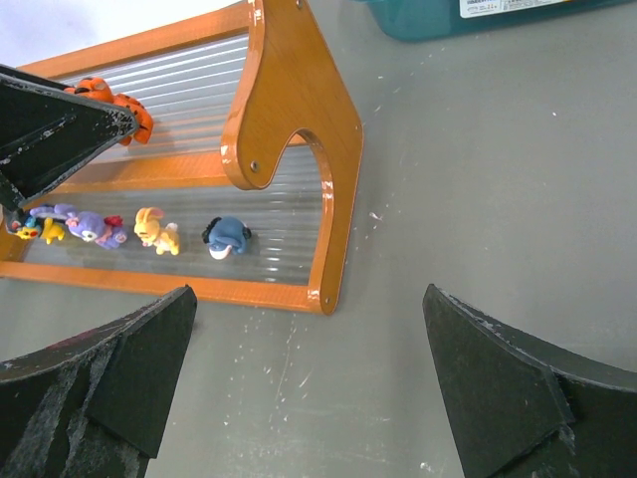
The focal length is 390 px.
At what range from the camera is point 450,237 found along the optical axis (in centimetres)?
31.6

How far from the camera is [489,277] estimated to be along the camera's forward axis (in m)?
0.29

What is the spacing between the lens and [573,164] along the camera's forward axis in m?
0.30

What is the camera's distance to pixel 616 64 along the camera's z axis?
0.32 m

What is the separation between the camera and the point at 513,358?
85 mm

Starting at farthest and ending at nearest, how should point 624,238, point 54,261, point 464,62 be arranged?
point 54,261 > point 464,62 > point 624,238

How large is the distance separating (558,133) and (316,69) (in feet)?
0.67

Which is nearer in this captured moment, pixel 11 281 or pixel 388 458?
pixel 388 458

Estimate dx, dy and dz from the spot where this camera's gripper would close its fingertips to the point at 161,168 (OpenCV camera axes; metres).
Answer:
(-0.092, -0.065, 0.089)

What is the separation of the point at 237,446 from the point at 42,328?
31.1cm

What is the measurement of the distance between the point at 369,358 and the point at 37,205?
0.45 meters

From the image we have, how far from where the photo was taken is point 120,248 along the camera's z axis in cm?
45.8

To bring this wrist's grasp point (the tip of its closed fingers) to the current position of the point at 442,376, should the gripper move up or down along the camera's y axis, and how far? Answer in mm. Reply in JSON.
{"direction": "down", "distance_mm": 25}

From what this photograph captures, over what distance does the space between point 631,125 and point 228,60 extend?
30.6cm

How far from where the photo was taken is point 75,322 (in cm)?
44.7

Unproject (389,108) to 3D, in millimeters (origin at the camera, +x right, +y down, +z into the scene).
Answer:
(71, -134, 390)

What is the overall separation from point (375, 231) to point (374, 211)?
0.065 feet

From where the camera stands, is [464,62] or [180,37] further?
[464,62]

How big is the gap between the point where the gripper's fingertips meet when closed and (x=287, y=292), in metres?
0.18

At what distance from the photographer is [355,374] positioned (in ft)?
0.99

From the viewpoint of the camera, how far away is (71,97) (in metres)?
0.21

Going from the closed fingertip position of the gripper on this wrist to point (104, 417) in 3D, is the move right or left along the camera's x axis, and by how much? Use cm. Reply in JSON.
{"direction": "left", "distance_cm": 4.4}

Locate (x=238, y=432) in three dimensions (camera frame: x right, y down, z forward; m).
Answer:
(-0.067, 0.158, 0.322)

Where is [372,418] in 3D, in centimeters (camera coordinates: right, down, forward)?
(4.0, 13.0, 28.6)

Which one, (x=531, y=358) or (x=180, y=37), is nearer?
(x=531, y=358)

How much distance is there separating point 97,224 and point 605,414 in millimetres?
448

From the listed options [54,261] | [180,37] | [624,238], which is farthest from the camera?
[54,261]
